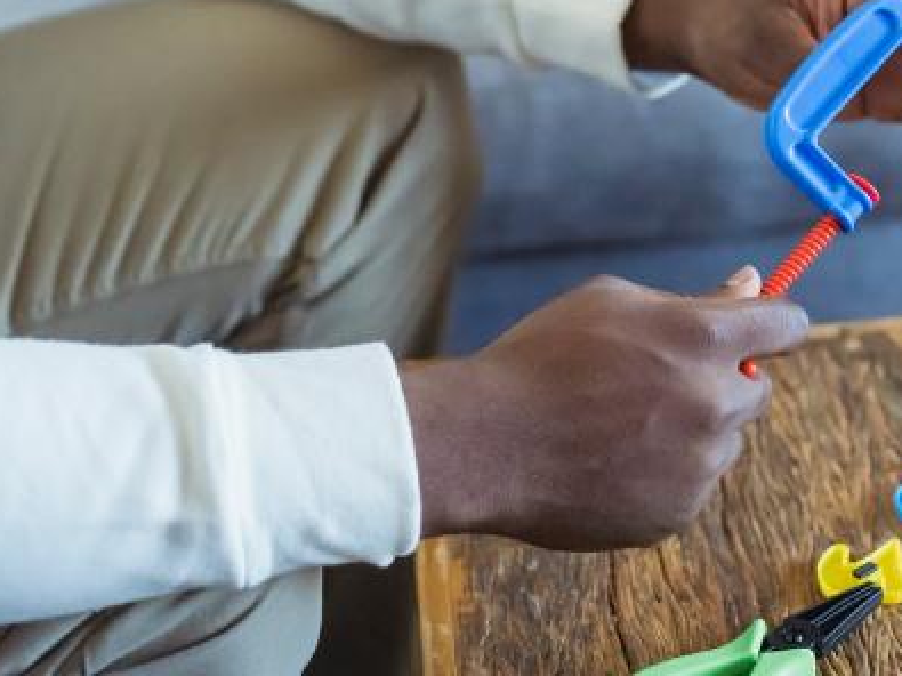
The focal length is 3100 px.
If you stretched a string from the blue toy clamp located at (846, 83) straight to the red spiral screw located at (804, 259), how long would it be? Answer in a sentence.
The vector from the blue toy clamp located at (846, 83) to the red spiral screw located at (804, 259) has a length of 0.09 m.
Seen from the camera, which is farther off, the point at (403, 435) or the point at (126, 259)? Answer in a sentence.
Comparing how far the point at (403, 435) and the point at (126, 259) are from the camera, the farther is the point at (126, 259).
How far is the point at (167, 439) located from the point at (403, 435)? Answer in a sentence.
Measured in 3D, the distance from the point at (167, 439) to the point at (403, 435) is 0.09 m.
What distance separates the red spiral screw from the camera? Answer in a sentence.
Seen from the camera, the red spiral screw lies at a depth of 1.31 m.
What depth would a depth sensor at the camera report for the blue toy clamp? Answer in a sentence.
The blue toy clamp has a depth from the camera of 1.36 m.
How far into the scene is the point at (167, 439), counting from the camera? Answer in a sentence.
The distance from the camera to the point at (167, 439) is 1.21 m.
